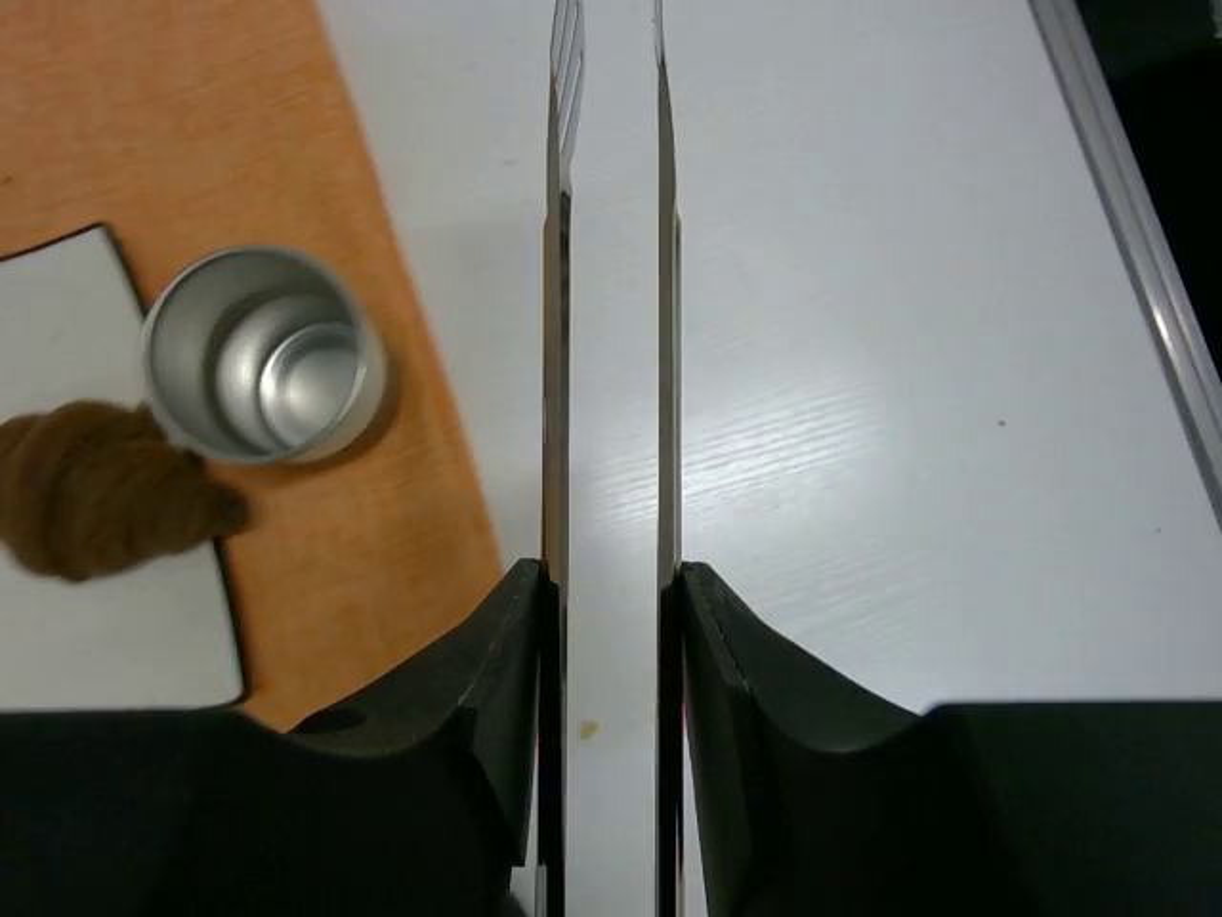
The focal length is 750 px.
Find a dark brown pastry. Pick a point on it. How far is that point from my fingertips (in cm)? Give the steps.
Where the fingertips would meet: pixel (610, 577), depth ≈ 14.9 cm
Dark brown pastry: pixel (100, 497), depth ≈ 27.5 cm
Ahead = object depth - fingertip depth = 27.5 - 14.9 = 12.6 cm
Right of the fingertips ≈ -19.2 cm
Down from the fingertips ≈ -1.1 cm
Straight-line distance = sqrt(ahead^2 + right^2 + down^2) = sqrt(12.6^2 + (-19.2)^2 + (-1.1)^2) = 23.0 cm
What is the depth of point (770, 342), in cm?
36.0
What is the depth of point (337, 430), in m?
0.27
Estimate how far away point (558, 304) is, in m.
0.35
